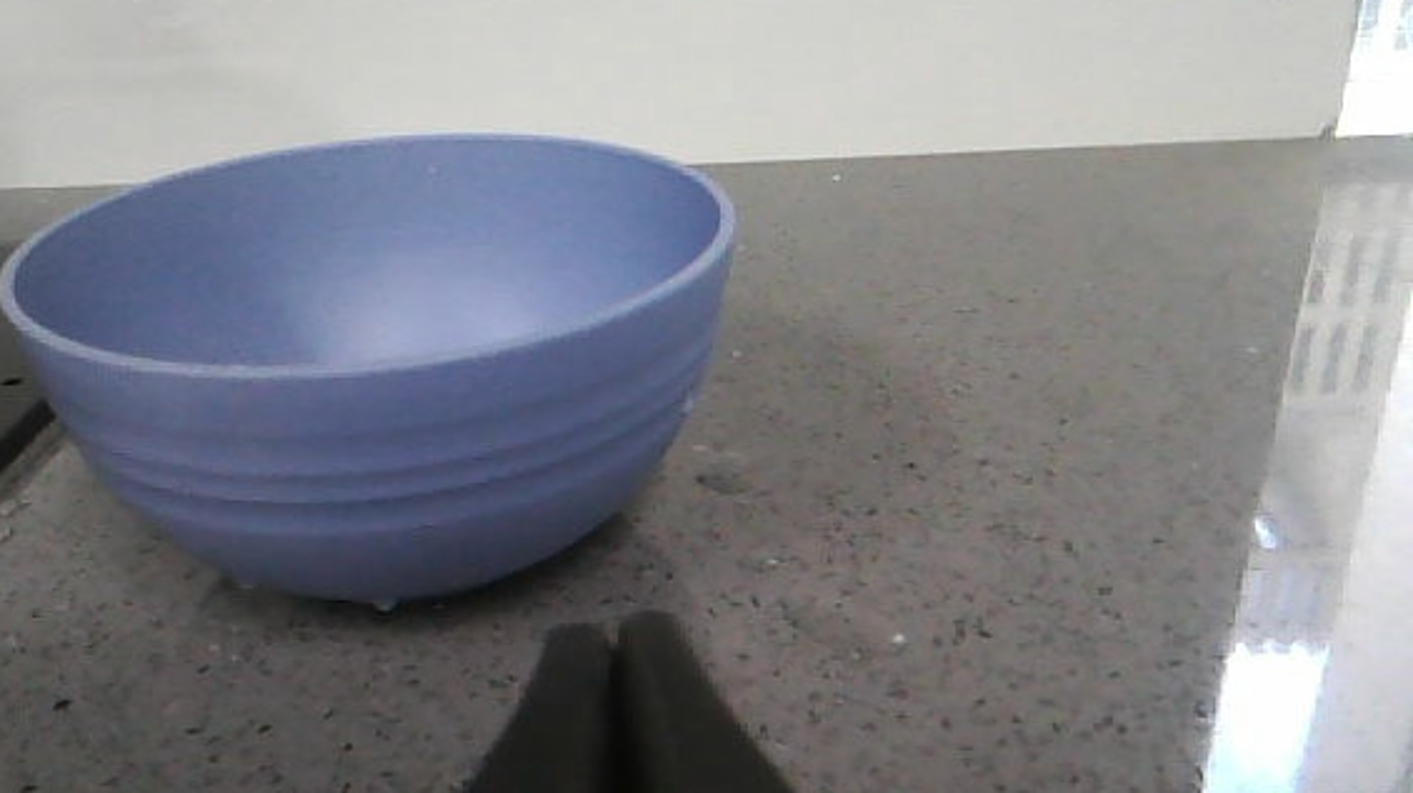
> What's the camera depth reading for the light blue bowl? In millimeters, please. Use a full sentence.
The camera sees the light blue bowl at a depth of 191 millimeters.
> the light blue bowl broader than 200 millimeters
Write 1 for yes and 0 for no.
0
